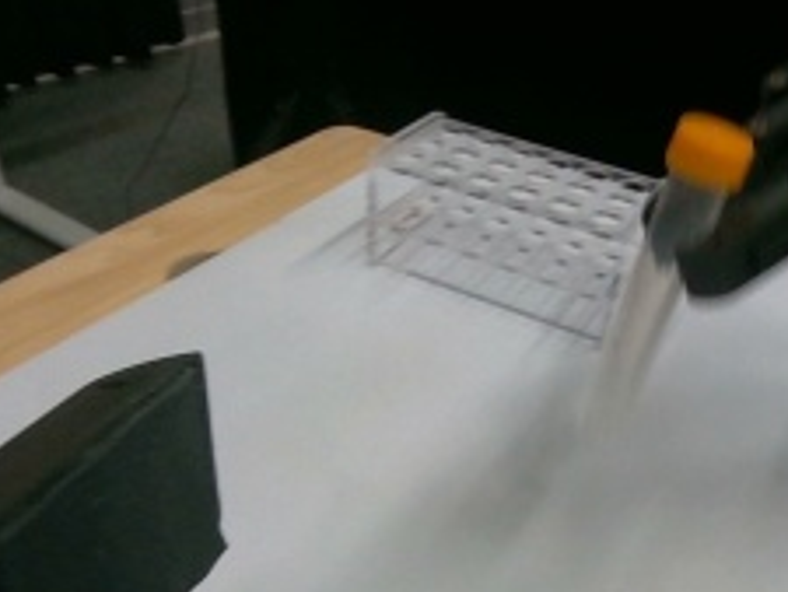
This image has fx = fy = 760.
Q1. Quick one: depth of the orange cap?
A1. 8 inches.

Q2. Is the breadth of the orange cap smaller than 0.35 inches?
A2. No.

